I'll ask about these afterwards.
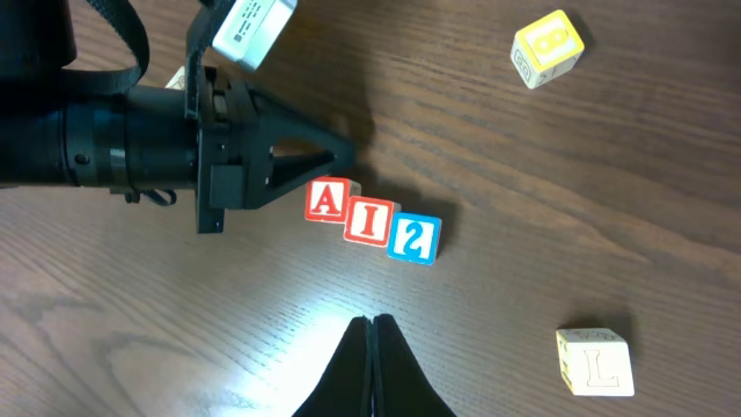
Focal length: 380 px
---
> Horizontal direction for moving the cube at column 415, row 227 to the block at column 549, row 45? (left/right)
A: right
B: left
A: right
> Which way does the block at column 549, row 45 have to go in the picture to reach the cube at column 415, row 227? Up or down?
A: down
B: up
A: down
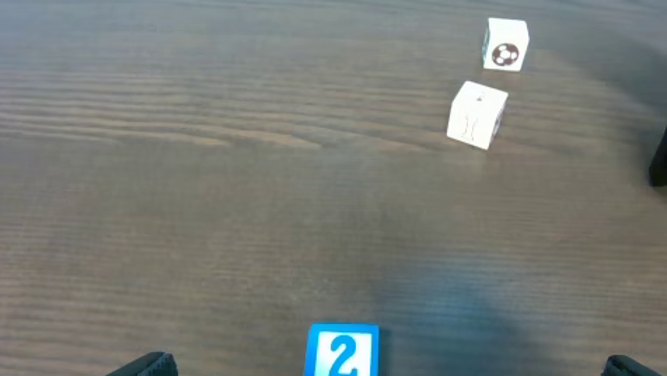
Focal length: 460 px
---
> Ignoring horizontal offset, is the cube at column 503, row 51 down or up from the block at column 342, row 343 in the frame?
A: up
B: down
A: up
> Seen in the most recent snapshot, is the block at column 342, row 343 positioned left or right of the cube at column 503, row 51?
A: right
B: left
B: left
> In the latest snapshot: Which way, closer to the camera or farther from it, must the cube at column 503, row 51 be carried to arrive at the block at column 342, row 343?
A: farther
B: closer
B: closer
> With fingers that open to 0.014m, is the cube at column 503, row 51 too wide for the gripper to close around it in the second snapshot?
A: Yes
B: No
A: Yes
